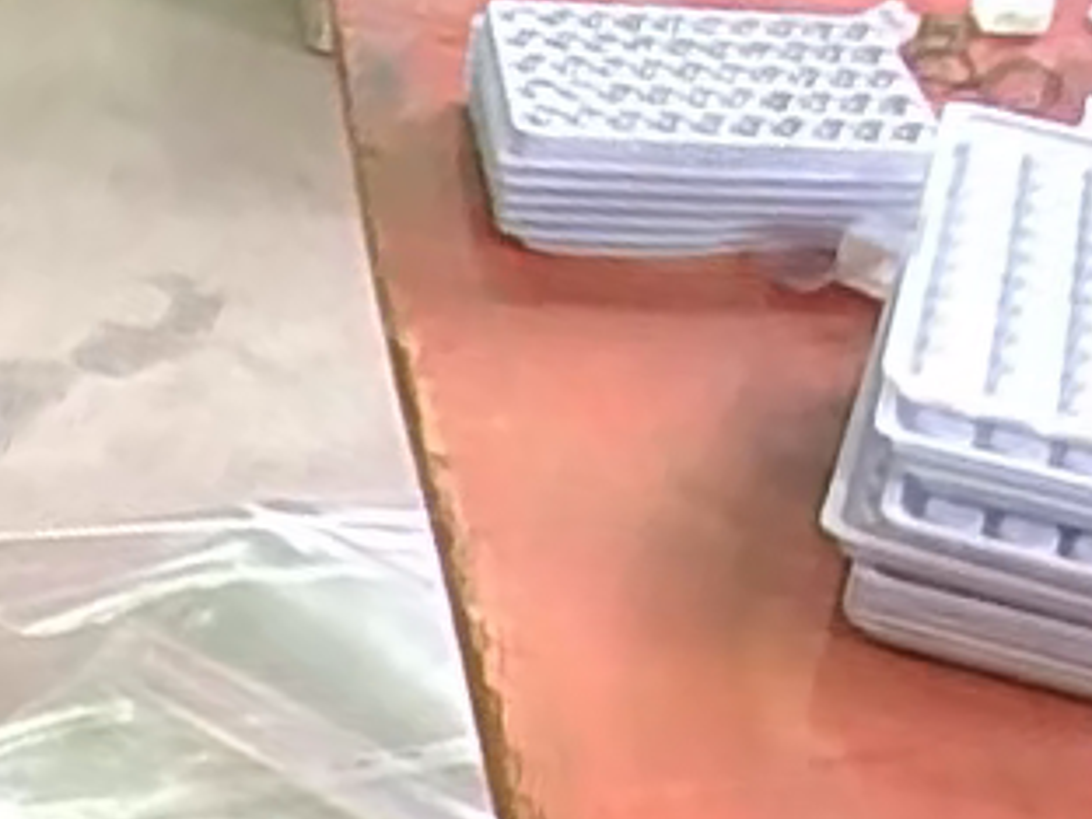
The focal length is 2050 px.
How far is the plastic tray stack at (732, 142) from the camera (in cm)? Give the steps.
Edges: (467, 118), (934, 139)
Actual size ≈ 13.3 cm
Size in pixels = sqrt((934 - 467)^2 + (139 - 118)^2) = 467 px
Distance from the camera = focal length * actual size / size in pixels = 2050 * 13.3 / 467 = 58.4 cm
